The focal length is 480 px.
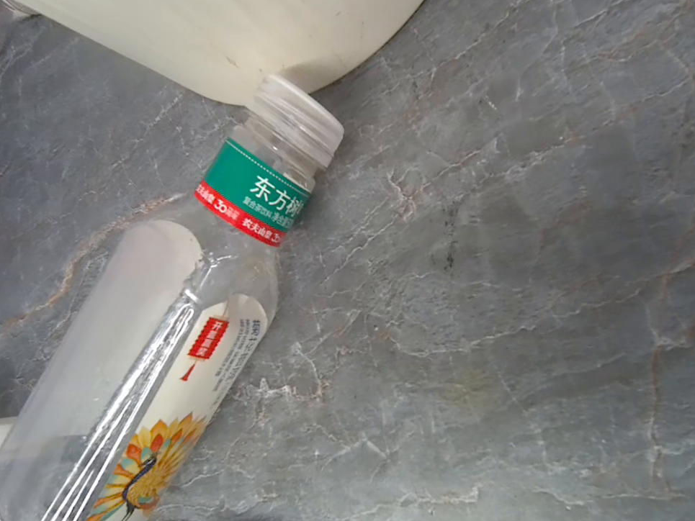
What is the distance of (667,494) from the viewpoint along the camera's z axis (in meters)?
0.15

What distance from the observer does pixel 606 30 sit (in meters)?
0.18

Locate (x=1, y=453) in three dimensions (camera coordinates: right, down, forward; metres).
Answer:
(-0.145, 0.078, 0.220)

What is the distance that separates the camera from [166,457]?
0.716ft

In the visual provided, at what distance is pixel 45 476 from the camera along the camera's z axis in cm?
20.3

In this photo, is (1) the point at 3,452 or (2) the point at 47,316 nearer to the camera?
(1) the point at 3,452

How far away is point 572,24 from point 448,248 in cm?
9.8

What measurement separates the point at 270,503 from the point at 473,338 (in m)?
0.12

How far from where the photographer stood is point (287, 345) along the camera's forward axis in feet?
0.78

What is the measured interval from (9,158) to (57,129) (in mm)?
52

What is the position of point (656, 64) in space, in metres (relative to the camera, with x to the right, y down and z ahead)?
(0.118, -0.069, 0.174)

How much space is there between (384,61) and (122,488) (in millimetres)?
210

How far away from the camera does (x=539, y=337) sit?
181mm

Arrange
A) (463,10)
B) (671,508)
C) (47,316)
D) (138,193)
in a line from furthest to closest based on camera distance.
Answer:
(47,316)
(138,193)
(463,10)
(671,508)

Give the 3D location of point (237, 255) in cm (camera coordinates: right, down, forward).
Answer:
(-4.4, -0.1, 20.7)

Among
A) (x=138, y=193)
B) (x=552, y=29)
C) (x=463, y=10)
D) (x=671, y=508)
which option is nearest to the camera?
(x=671, y=508)

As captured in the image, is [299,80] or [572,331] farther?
[299,80]

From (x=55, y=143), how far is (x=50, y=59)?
0.195 ft

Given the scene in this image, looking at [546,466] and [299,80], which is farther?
[299,80]

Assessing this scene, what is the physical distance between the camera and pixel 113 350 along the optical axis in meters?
0.20

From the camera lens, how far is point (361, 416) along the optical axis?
0.21 metres

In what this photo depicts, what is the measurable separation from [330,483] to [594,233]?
15.1cm

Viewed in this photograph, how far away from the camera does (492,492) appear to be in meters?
0.18
